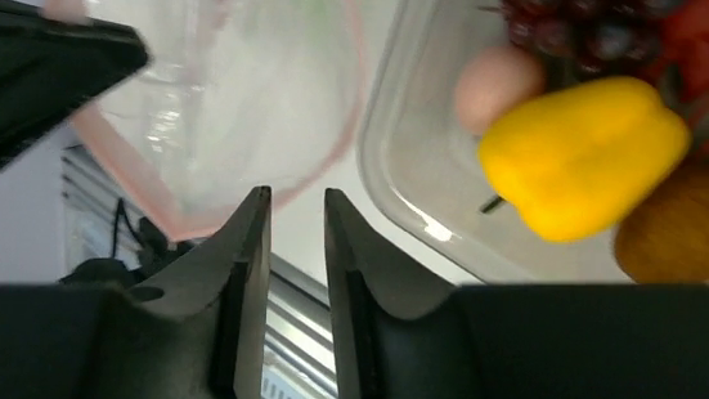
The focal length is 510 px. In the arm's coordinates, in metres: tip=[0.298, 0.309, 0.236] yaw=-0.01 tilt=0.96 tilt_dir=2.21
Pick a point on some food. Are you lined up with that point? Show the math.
Food: at (505, 76)
Where the gripper would land if lowered straight down: (491, 134)
Gap right in the image ≈ -0.003 m
Gap up in the image ≈ 0.030 m
Image right, in the arm's axes = (cos(yaw), sin(yaw)) = (cos(-0.01), sin(-0.01)) = (1.000, -0.010)
Image up, in the arm's axes = (-sin(yaw), cos(yaw)) = (0.010, 1.000)
Move = gap right × image right + gap up × image up = -0.003 × (1.000, -0.010) + 0.030 × (0.010, 1.000) = (-0.003, 0.030) m
New position = tip + move = (0.298, 0.309) + (-0.003, 0.030) = (0.295, 0.339) m
Length of the move = √((-0.003)² + 0.030²) = 0.030 m
Lined up (within 0.02 m)? 0.030 ≥ 0.02, so no
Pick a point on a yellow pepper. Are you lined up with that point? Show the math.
Yellow pepper: at (575, 155)
Where the gripper would land if lowered straight down: (491, 134)
Gap right in the image ≈ 0.042 m
Gap up in the image ≈ -0.006 m
Image right, in the arm's axes = (cos(yaw), sin(yaw)) = (cos(-0.01), sin(-0.01)) = (1.000, -0.010)
Image up, in the arm's axes = (-sin(yaw), cos(yaw)) = (0.010, 1.000)
Move = gap right × image right + gap up × image up = 0.042 × (1.000, -0.010) + (-0.006) × (0.010, 1.000) = (0.042, -0.006) m
New position = tip + move = (0.298, 0.309) + (0.042, -0.006) = (0.340, 0.303) m
Length of the move = √(0.042² + (-0.006)²) = 0.042 m
Lined up (within 0.02 m)? 0.042 ≥ 0.02, so no
